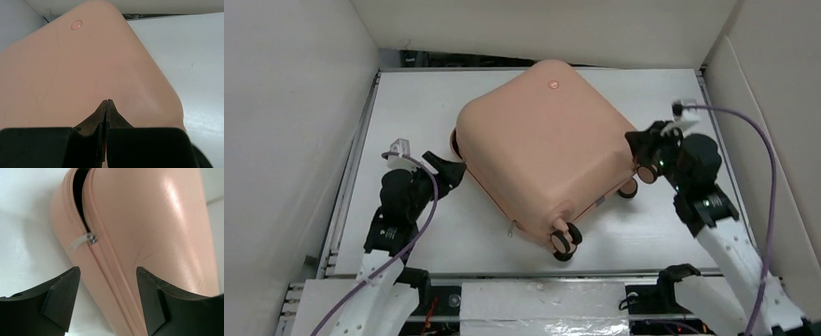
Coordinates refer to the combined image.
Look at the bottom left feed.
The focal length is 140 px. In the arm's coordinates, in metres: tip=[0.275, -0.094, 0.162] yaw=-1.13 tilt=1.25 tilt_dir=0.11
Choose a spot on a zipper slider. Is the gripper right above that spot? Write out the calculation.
Zipper slider: at (92, 239)
Spot straight below the gripper: (52, 276)
Gap right in the picture ≈ 0.007 m
Gap up in the picture ≈ 0.044 m
Picture right, in the arm's axes = (cos(yaw), sin(yaw)) = (cos(-1.13), sin(-1.13)) = (0.427, -0.904)
Picture up, in the arm's axes = (-sin(yaw), cos(yaw)) = (0.904, 0.427)
Move = gap right × picture right + gap up × picture up = 0.007 × (0.427, -0.904) + 0.044 × (0.904, 0.427) = (0.043, 0.012) m
Goal = tip + move = (0.275, -0.094) + (0.043, 0.012) = (0.318, -0.082) m
Distance to move = √(0.043² + 0.012²) = 0.045 m
Lined up (within 0.02 m)? 0.045 ≥ 0.02, so no
